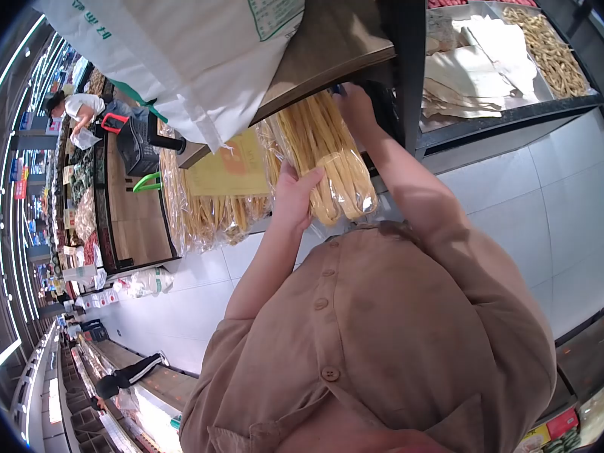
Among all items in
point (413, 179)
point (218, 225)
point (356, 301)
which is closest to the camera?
point (356, 301)

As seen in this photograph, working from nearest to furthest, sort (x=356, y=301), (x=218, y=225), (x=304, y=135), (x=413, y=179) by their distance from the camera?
(x=356, y=301), (x=413, y=179), (x=304, y=135), (x=218, y=225)

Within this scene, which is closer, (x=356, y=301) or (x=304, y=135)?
(x=356, y=301)

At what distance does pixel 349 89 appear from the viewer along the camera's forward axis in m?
0.38

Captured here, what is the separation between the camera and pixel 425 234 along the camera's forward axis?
31.9cm

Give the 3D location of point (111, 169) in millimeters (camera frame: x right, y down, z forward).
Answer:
(-1869, -550, 1640)

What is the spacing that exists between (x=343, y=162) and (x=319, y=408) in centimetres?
32.1

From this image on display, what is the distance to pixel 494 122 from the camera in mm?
339

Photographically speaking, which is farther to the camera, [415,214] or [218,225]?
[218,225]

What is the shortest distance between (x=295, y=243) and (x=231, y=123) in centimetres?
24.6

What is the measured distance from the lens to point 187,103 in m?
0.13

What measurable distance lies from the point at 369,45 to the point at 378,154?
25.7 centimetres

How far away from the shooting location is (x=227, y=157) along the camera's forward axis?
28.2 cm

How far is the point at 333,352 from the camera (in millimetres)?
185

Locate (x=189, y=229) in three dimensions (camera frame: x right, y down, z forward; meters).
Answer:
(-0.286, 0.006, 0.545)

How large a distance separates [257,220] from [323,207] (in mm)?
203

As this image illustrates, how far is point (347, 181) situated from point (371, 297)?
190 mm

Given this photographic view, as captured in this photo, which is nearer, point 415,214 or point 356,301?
point 356,301

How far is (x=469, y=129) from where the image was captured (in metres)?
0.37

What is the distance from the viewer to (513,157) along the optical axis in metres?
0.89

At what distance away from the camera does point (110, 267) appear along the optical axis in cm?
141.2

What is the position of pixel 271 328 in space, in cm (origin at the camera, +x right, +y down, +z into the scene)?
(-3.4, 11.4, 24.0)

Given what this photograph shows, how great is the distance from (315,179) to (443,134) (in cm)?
30.8
